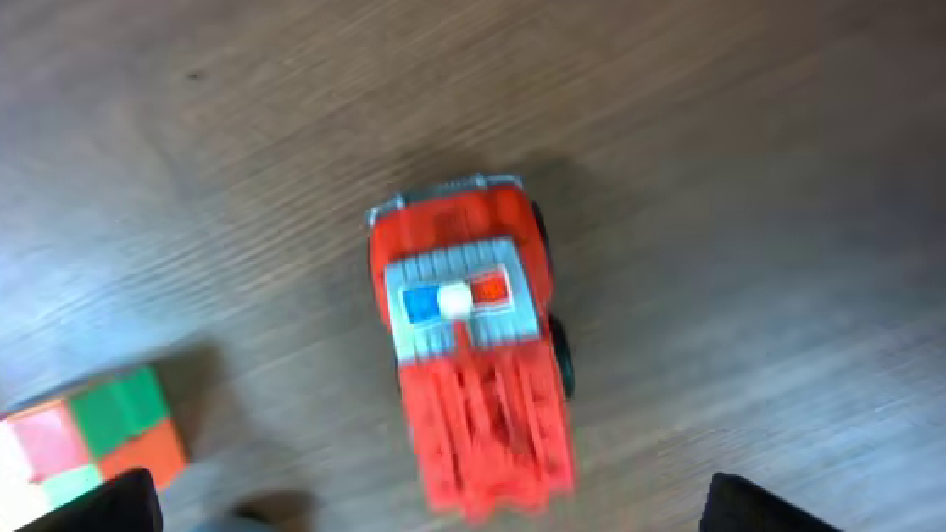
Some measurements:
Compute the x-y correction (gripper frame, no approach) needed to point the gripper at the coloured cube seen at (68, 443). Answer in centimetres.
12.9 to the left and 5.5 down
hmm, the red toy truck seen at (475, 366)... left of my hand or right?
right
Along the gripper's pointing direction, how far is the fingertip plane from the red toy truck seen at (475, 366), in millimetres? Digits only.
57
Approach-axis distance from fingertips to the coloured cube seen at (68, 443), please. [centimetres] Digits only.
8.0
